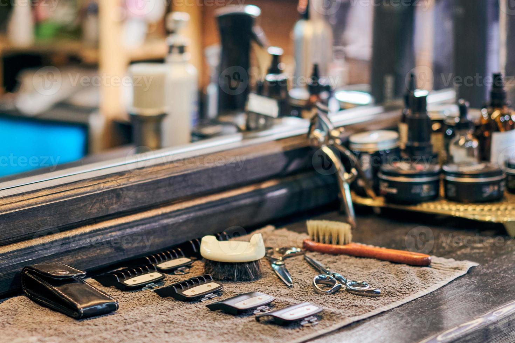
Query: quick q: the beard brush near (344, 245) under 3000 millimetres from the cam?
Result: yes
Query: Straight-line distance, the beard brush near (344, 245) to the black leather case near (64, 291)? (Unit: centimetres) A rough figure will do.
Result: 39 centimetres
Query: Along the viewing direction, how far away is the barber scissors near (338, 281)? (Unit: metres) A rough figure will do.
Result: 1.18 metres
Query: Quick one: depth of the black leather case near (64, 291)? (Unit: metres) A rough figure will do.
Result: 1.11 metres
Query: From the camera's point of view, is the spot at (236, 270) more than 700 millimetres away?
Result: yes
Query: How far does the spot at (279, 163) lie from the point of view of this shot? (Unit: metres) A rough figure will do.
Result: 1.48 metres
